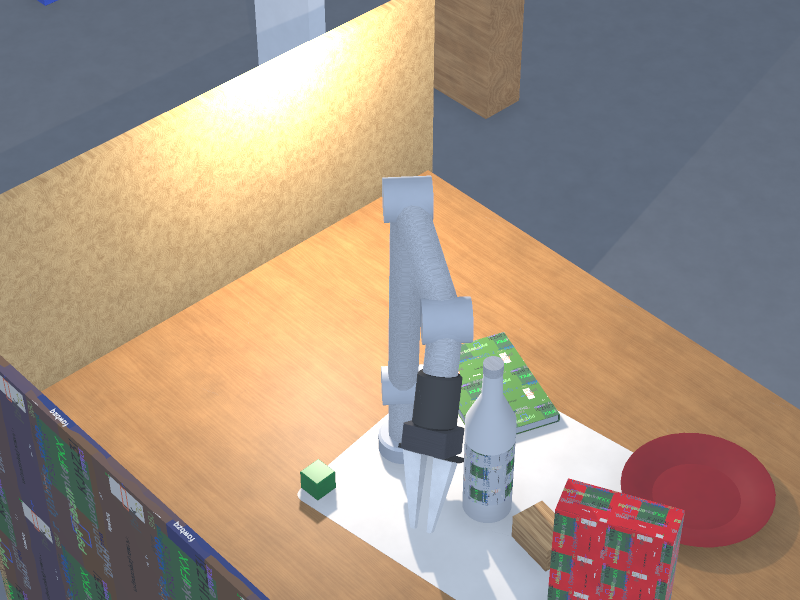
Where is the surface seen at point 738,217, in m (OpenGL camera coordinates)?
(0.872, 0.213, -4.469)

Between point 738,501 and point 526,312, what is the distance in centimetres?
53.5

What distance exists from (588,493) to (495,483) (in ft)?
0.766

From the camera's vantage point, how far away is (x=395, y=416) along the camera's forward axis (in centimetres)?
269.3

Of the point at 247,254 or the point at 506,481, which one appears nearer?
the point at 506,481

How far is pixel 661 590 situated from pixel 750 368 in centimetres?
173.4

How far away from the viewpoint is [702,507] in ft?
8.746

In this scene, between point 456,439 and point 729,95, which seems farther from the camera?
point 729,95

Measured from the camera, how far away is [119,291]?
2876 mm

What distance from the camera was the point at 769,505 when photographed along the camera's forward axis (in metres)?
2.647

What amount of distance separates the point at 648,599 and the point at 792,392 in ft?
5.516

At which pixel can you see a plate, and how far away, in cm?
(703, 486), 269.8 cm

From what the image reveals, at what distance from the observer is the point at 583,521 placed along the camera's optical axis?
236.3 cm

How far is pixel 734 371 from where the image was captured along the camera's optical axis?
114.06 inches

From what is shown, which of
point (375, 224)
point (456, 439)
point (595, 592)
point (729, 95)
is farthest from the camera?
point (729, 95)

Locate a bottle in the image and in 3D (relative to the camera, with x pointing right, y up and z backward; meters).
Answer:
(489, 449), at (0.131, -0.219, -2.541)

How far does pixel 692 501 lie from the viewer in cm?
267.5

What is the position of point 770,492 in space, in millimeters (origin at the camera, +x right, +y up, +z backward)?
(570, -296, -2667)

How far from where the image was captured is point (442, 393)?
87.86 inches
